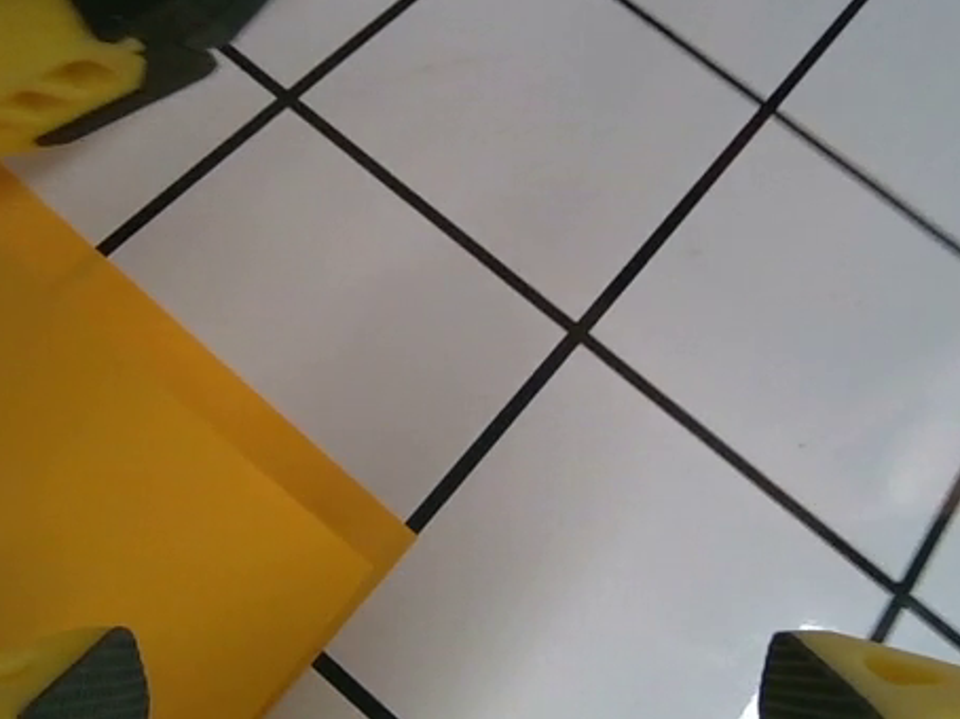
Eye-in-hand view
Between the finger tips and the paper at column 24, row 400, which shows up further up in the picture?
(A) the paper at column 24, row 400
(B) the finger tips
A

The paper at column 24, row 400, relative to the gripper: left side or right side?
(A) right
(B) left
B

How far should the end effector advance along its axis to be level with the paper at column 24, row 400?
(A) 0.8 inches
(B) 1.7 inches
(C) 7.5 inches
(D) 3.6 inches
D

